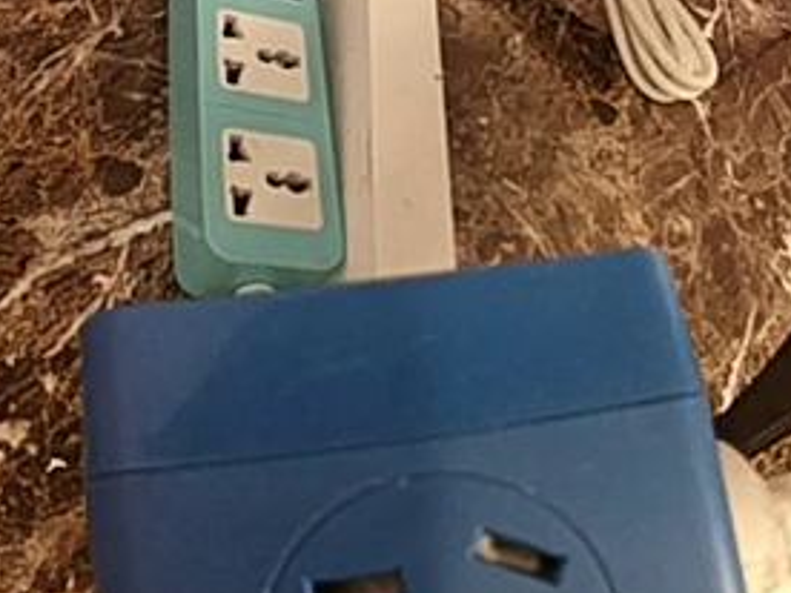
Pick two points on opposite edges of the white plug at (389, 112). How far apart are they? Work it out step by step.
Real size: about 3.7 cm
Edges: (337, 116), (443, 109)
Apparent size = sqrt((443 - 337)^2 + (116 - 109)^2) = 106 px
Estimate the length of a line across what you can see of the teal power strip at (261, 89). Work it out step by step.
Real size: about 5.5 cm
Edges: (170, 95), (327, 85)
Apparent size = sqrt((327 - 170)^2 + (95 - 85)^2) = 157 px
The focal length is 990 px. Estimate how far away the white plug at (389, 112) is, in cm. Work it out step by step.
Distance = focal length * real size / apparent size = 990 * 3.7 / 106 = 34.6 cm
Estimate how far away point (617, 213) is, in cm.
44.7
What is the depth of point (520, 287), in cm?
9.1
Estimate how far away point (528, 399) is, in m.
0.086
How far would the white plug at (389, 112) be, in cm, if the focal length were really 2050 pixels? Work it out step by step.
Distance = focal length * real size / apparent size = 2050 * 3.7 / 106 = 71.6 cm
